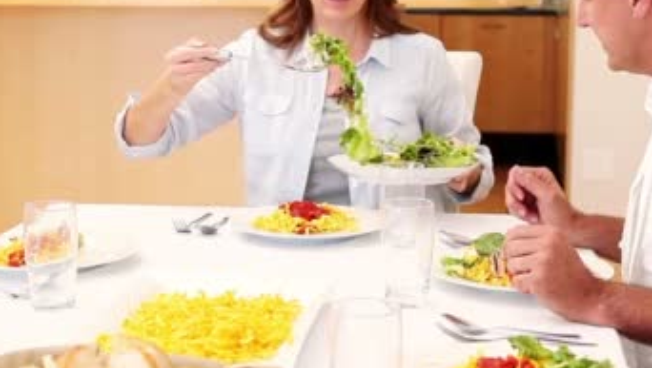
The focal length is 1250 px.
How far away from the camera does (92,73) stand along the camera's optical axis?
436 centimetres

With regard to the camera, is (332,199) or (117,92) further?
(117,92)

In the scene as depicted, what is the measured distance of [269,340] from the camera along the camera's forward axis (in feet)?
4.89

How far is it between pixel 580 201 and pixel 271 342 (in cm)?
364

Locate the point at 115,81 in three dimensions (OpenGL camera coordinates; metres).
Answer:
(-0.73, 0.36, -4.35)

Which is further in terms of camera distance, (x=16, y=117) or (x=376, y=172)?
(x=16, y=117)

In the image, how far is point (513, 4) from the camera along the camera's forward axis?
4275mm

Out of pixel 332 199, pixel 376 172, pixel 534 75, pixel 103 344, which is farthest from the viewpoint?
pixel 534 75

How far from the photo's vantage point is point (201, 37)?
4.27 metres

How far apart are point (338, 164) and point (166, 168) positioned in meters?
2.21

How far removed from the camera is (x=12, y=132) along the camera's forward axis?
4.45 m

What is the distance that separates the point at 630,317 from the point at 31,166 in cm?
317

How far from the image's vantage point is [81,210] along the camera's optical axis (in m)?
2.36

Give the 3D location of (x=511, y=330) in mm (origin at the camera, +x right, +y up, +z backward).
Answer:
(239, -189, -1606)

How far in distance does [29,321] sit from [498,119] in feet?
18.3

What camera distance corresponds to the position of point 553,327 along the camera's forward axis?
1.65m

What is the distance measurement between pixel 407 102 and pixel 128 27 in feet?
5.94

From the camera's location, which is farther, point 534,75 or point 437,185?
point 534,75

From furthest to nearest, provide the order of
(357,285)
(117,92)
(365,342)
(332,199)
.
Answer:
(117,92), (332,199), (357,285), (365,342)

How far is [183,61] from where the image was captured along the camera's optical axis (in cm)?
231

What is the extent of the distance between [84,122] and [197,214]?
2213 millimetres

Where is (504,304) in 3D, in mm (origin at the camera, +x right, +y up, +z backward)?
(251, -169, -1754)

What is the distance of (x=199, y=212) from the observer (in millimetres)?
2324
